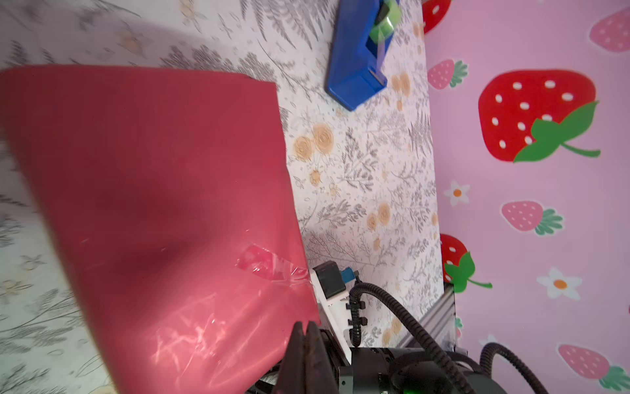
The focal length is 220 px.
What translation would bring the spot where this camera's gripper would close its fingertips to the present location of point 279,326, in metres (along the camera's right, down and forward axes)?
(-0.019, 0.033, 0.072)

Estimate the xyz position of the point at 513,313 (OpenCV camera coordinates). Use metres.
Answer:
(0.498, 0.238, 0.529)

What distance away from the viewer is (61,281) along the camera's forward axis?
0.152 meters

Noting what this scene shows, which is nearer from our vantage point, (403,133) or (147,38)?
(147,38)

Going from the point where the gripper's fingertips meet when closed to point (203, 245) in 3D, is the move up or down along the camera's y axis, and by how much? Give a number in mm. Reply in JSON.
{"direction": "up", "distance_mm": 29}

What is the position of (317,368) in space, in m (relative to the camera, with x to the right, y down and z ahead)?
(0.004, 0.046, 0.068)

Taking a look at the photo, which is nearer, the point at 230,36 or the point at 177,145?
the point at 177,145

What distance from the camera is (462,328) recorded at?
619 millimetres

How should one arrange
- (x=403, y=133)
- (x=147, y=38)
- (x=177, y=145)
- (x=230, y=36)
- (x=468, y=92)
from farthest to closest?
(x=468, y=92), (x=403, y=133), (x=230, y=36), (x=147, y=38), (x=177, y=145)

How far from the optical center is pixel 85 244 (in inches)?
4.22

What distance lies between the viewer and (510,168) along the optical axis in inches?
19.43

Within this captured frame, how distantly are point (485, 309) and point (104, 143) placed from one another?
78.1 centimetres

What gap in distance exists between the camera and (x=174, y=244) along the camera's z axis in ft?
0.420

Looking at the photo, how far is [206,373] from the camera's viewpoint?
135 millimetres

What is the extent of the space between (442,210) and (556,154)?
23.7cm

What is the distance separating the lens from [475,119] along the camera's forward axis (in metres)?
0.528

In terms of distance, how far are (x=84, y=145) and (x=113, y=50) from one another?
0.114 metres

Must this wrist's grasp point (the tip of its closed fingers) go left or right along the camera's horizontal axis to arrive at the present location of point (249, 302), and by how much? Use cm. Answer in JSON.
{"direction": "left", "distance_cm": 3.8}

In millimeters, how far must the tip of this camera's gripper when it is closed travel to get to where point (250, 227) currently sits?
81

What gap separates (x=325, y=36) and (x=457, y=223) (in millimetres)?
538

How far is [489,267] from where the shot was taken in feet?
1.810

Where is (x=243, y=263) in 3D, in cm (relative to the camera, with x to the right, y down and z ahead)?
(-4.3, 3.6, 15.2)

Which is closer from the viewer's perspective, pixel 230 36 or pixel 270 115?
pixel 270 115

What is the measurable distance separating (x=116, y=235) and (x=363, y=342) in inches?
14.50

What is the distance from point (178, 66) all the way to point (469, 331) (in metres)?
0.826

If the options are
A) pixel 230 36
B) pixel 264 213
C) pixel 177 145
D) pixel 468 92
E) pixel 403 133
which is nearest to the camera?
pixel 177 145

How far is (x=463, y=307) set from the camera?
1.999 ft
